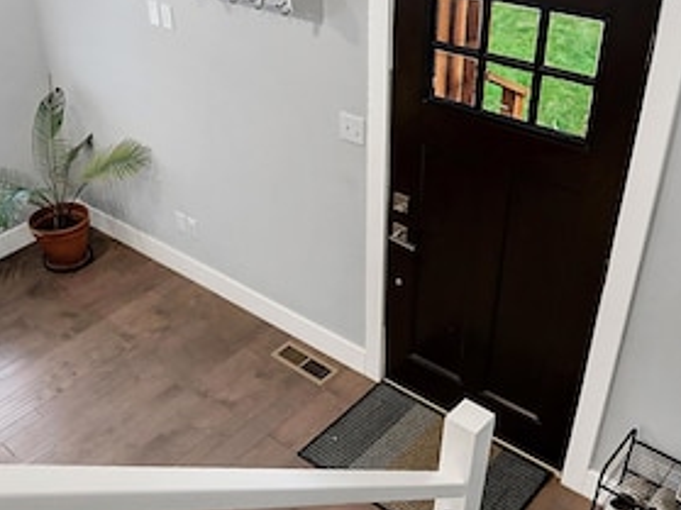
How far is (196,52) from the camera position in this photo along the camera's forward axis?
12.8 feet

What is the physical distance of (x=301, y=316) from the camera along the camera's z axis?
425cm

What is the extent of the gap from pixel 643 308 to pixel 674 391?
322 millimetres

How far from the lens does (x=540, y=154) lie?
2997 mm

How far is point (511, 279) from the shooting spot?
3.33 m

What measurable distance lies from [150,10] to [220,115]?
23.1 inches

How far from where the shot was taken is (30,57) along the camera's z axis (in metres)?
4.66

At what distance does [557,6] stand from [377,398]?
1.95 meters

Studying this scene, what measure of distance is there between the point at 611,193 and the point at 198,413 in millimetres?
2000

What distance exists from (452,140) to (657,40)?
0.84 meters

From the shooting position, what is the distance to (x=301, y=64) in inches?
138

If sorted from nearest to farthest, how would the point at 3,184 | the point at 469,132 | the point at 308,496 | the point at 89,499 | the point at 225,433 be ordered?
1. the point at 89,499
2. the point at 308,496
3. the point at 469,132
4. the point at 225,433
5. the point at 3,184

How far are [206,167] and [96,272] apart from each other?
1042mm

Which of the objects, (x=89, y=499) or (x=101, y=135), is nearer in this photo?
(x=89, y=499)

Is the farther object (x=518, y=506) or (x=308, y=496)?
(x=518, y=506)

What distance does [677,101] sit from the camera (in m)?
2.58

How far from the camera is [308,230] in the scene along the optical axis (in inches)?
155

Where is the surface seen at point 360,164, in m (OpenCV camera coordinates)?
(0.07, -0.37, 3.55)

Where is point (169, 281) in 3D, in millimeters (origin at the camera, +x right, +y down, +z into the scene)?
(-946, 149, 4708)

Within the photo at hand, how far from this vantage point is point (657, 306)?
9.65 ft

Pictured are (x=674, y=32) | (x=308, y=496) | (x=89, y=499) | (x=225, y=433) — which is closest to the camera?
(x=89, y=499)

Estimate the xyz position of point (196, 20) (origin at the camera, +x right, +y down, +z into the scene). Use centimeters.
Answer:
(-64, -103, 379)

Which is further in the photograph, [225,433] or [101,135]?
[101,135]
